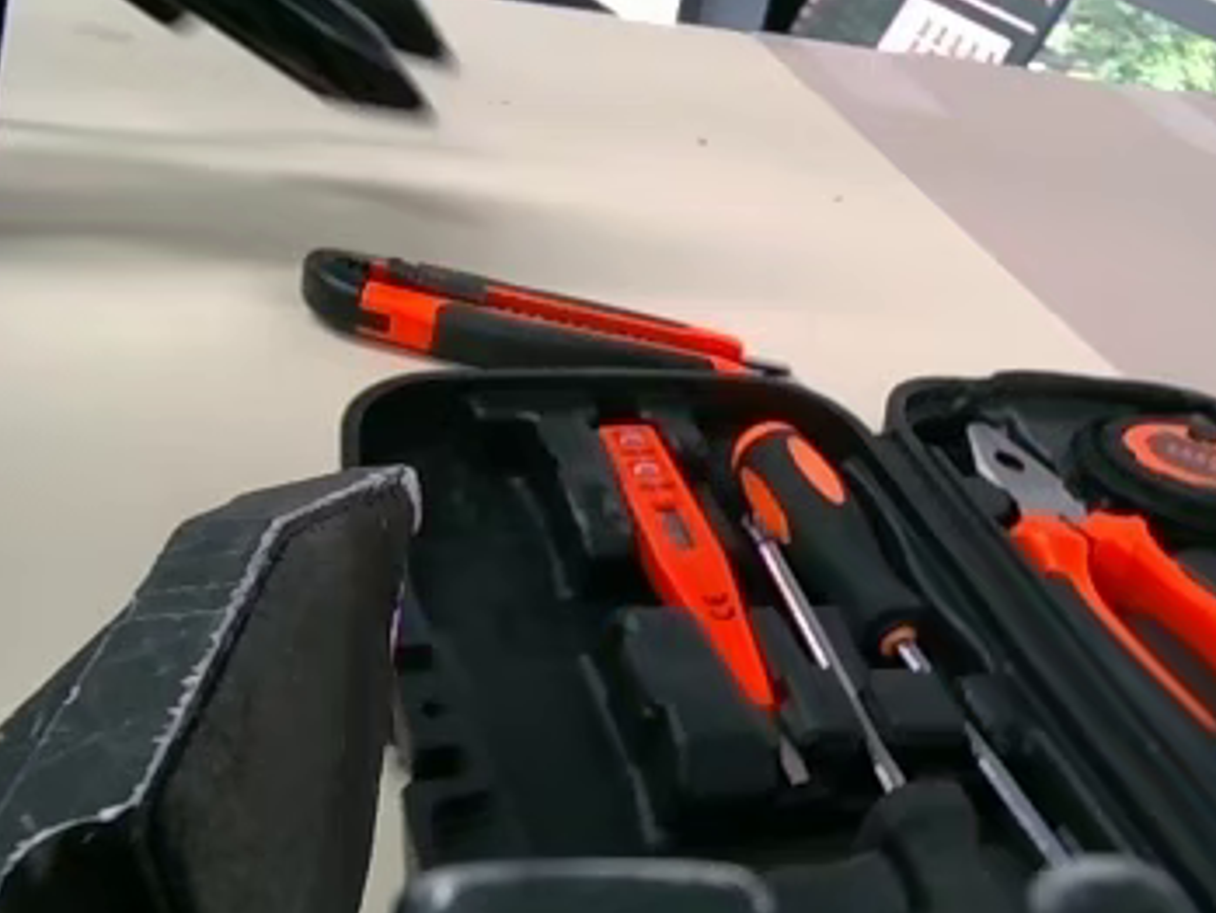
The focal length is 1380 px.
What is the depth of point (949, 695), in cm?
29.6
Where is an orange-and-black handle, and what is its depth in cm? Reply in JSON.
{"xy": [803, 500], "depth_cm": 34.1}
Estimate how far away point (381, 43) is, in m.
0.424
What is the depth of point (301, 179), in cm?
48.3
